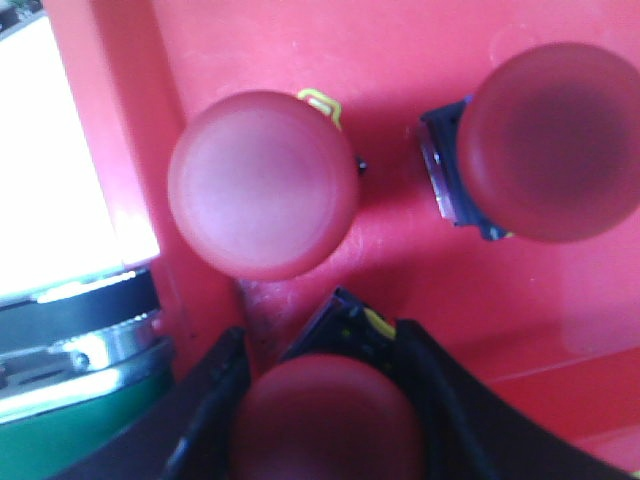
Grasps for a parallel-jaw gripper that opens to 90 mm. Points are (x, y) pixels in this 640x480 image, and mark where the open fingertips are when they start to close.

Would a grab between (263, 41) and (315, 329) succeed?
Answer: Yes

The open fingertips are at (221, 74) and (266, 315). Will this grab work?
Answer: Yes

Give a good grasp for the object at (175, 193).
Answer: [[261, 306], [300, 69]]

